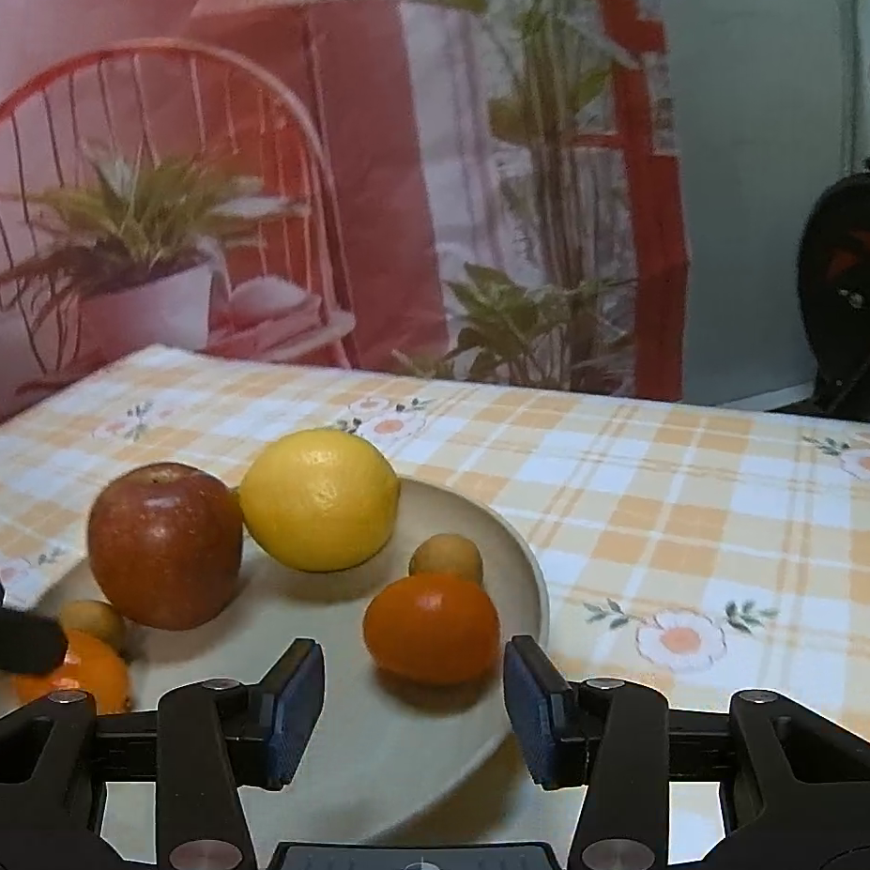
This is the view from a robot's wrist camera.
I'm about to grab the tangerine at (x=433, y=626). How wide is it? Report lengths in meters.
About 0.043 m.
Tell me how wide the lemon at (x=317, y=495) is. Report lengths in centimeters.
I'd estimate 6.0 cm.
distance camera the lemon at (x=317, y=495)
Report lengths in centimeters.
Maybe 25.2 cm.
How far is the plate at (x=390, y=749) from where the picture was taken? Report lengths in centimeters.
It's roughly 19.8 cm from the lens.
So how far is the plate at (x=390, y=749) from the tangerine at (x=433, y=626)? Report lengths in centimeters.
Approximately 3.9 cm.
